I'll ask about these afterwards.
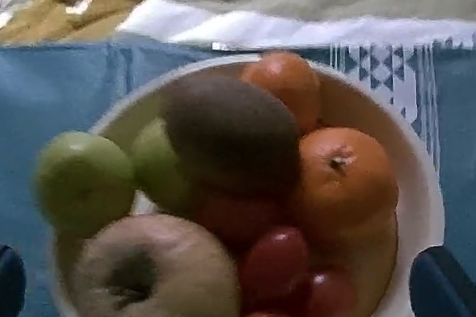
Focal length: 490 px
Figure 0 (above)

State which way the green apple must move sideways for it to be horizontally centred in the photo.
right

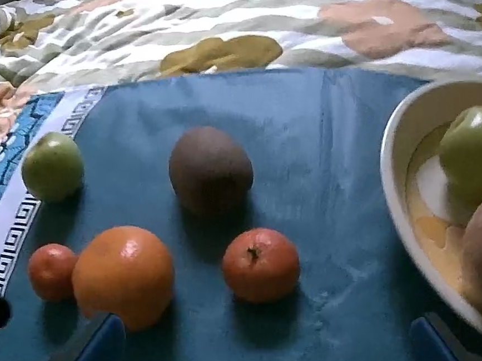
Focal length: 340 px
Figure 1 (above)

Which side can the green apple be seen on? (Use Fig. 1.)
right

